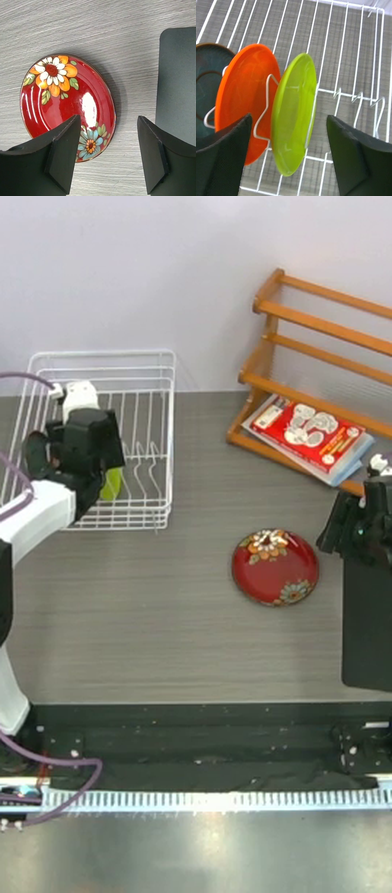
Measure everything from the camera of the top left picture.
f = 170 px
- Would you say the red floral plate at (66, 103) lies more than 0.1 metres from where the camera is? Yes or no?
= yes
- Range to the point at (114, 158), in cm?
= 24.5
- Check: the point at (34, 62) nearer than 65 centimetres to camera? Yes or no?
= yes
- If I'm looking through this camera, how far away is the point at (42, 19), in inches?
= 9.7
